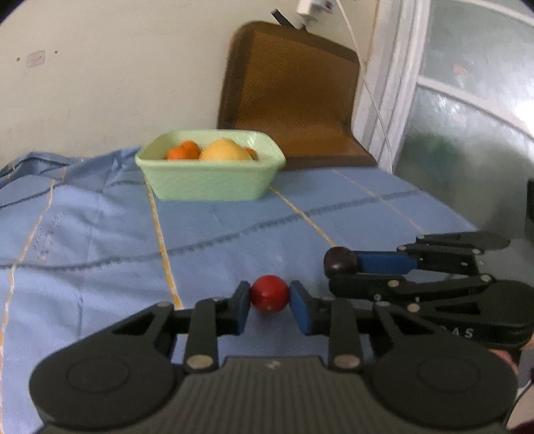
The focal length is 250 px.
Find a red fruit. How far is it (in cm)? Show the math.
Pixel: (269, 291)
Endpoints: (269, 274), (269, 312)
Span in the image = 312 - 274 = 38 px
Real span ≈ 2.3 cm
Distance from the camera = focal length · real span / span in the image = 250 · 2.3 / 38 = 15.1 cm
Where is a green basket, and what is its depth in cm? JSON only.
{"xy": [186, 180], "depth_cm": 25.0}
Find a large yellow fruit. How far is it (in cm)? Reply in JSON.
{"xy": [223, 150], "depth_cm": 26.0}
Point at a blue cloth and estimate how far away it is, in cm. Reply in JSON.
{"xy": [80, 256], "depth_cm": 16.8}
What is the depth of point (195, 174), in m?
0.24
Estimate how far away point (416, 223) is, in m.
0.32
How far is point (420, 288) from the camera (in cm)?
12.3
